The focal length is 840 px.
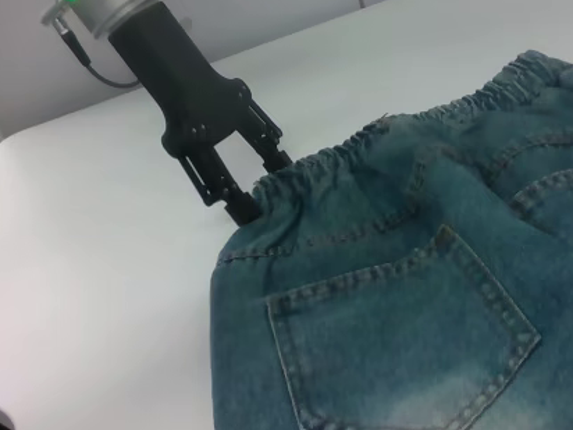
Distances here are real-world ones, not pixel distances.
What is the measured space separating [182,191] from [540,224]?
0.905ft

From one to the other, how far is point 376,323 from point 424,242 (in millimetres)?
64

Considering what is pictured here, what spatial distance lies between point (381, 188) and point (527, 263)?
12.4 centimetres

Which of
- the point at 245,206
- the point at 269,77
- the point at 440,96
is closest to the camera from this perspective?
the point at 245,206

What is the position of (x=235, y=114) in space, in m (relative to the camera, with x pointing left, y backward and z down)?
(0.032, -0.521, -0.062)

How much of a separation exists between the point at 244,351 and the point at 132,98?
44.5cm

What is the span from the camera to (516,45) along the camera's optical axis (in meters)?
0.679

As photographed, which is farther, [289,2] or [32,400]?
[289,2]

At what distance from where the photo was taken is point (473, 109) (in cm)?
57.8

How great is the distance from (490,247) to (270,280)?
127 millimetres

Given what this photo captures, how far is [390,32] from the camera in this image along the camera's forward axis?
78.2 centimetres

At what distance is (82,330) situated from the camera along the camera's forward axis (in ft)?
1.683

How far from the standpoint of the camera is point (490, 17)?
29.43 inches

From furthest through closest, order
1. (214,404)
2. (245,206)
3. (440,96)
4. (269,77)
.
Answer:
(269,77) → (440,96) → (245,206) → (214,404)

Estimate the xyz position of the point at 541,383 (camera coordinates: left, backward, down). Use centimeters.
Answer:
(-11.2, -37.4, 7.4)

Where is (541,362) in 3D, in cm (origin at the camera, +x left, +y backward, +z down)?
(-11.5, -38.2, 6.6)

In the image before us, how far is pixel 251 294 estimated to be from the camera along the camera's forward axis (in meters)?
0.484

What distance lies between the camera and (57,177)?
0.715m

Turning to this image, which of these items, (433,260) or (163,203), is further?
(163,203)

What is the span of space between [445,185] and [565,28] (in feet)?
0.895

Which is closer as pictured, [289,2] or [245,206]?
[245,206]

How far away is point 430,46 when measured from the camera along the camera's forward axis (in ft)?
2.393

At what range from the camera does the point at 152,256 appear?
1.845ft
